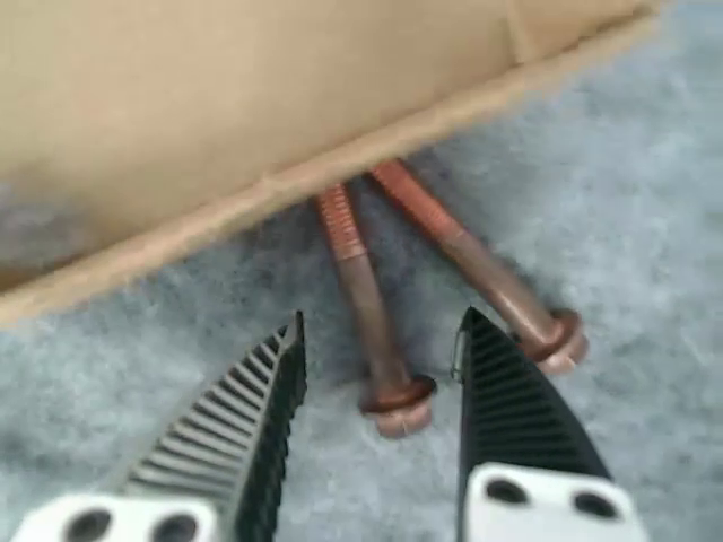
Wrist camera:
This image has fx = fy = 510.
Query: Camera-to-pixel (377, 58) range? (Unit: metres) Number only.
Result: 0.121
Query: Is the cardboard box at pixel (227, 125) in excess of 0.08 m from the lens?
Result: Yes.
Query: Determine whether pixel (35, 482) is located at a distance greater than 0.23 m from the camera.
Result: No.
